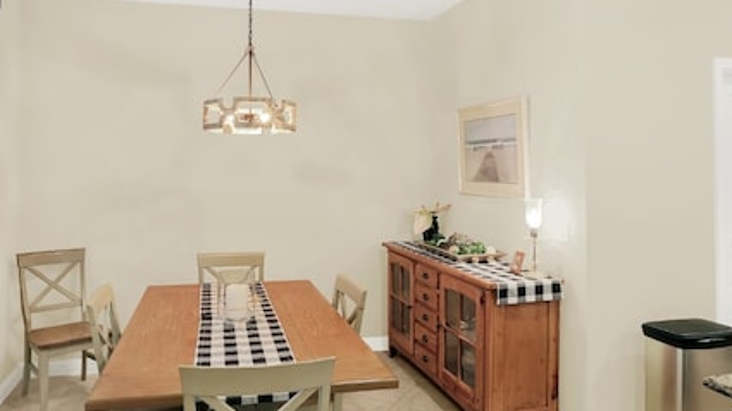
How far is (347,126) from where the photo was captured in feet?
14.9

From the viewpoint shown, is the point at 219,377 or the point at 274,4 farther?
the point at 274,4

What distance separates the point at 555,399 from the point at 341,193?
7.10ft

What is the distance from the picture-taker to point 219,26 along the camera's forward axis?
13.9 ft

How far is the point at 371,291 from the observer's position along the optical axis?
4.67 metres

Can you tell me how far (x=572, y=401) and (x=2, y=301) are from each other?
11.3 feet

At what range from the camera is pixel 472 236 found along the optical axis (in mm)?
4161

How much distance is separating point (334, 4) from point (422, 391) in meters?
2.79

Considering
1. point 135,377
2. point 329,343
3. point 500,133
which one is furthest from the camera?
point 500,133

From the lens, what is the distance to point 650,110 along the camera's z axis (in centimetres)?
310

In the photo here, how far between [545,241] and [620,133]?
692 mm

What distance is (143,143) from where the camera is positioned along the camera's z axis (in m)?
4.08

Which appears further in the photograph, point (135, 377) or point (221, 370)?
point (135, 377)

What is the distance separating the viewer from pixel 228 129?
2677 mm

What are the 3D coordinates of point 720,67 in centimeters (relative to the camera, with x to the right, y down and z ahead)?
(185, -72, 324)

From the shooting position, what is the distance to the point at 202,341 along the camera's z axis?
2.33 m

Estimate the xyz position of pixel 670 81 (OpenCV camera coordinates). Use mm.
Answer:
(1553, -632, 3136)

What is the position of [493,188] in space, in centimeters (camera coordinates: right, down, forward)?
(82, -11, 385)

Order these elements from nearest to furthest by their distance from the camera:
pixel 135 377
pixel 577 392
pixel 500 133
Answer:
1. pixel 135 377
2. pixel 577 392
3. pixel 500 133

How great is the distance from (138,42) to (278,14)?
1.04 metres

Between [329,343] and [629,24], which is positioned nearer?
[329,343]

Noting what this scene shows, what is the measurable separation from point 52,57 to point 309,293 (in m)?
2.49

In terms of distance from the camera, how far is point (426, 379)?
4.08 meters
